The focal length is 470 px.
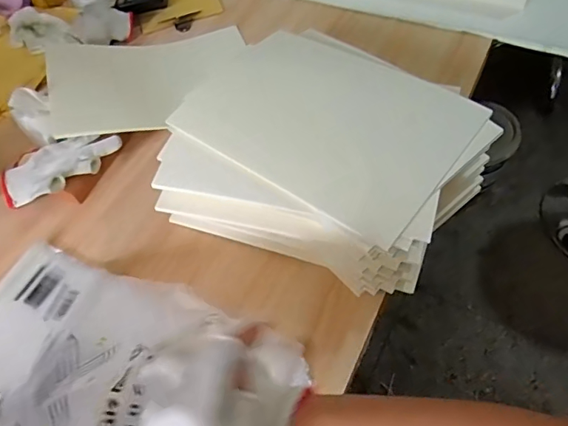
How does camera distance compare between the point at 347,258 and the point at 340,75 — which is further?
the point at 340,75

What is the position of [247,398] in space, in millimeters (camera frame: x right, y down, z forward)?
(-25, 130, 333)

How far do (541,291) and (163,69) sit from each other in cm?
124.2

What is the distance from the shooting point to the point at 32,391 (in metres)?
0.536

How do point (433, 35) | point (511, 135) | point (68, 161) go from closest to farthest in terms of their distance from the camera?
point (68, 161)
point (433, 35)
point (511, 135)

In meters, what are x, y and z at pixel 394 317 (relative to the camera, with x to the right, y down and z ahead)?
(0.333, 0.315, 1.408)

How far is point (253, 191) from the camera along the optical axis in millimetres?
600

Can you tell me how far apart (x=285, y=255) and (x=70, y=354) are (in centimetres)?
28.5

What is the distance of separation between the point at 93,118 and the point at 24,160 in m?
0.136

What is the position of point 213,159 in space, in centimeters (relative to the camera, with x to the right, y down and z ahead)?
(-9.4, -7.2, 62.5)

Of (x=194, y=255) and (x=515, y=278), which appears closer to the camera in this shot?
(x=194, y=255)

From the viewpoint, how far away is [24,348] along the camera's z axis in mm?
613

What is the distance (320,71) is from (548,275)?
3.689 feet

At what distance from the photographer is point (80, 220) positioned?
2.418 ft

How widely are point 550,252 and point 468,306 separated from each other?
332mm

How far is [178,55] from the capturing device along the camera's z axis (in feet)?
2.569

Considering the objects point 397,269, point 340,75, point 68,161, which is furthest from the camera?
point 68,161

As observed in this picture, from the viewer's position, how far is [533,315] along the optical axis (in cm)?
134.3

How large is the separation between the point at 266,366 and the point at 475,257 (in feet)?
3.999

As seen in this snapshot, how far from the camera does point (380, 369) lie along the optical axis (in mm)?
1324

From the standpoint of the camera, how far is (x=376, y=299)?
623 millimetres

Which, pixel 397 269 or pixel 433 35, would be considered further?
pixel 433 35

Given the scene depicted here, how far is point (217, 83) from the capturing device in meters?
0.694
